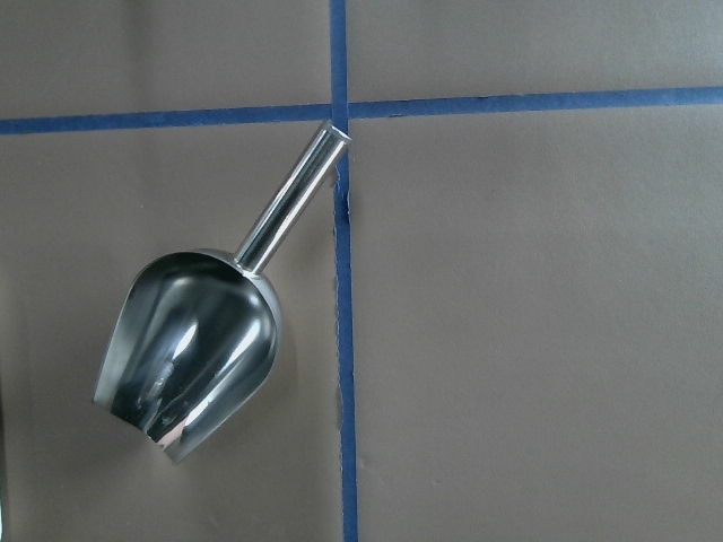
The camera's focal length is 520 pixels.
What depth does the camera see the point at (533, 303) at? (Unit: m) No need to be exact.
0.33
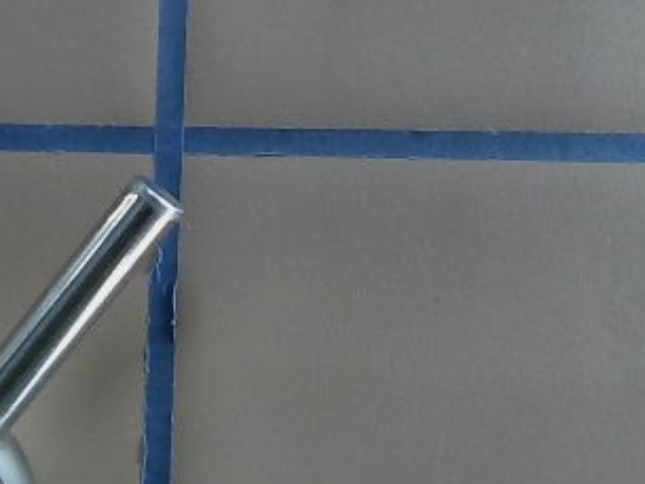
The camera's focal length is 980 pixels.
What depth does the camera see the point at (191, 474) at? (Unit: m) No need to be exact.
0.34
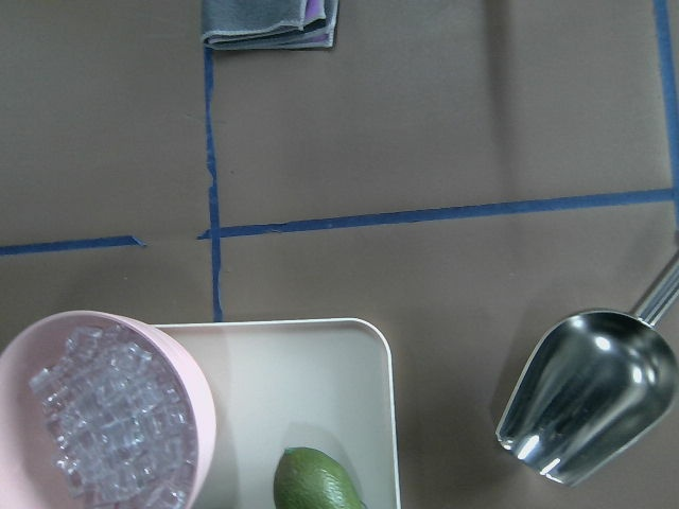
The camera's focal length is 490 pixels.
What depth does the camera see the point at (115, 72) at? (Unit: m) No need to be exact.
0.51
